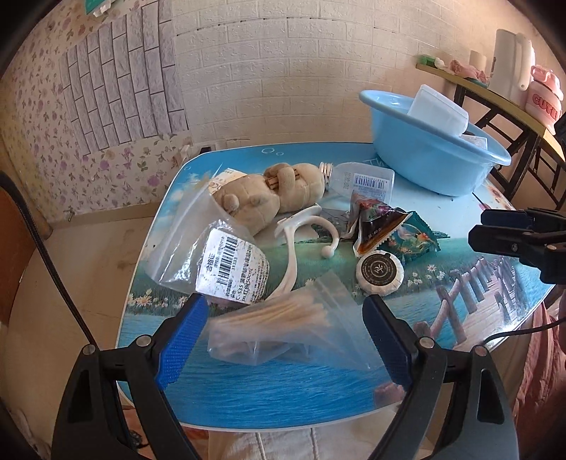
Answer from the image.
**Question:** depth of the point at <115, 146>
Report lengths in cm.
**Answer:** 70.6

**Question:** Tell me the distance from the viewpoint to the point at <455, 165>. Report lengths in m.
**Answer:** 0.183

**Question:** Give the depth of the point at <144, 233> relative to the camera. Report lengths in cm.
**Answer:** 95.6

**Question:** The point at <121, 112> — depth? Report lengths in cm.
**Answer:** 59.8

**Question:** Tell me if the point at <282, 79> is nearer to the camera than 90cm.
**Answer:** Yep

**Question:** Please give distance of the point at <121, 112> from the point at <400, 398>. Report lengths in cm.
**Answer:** 109.8

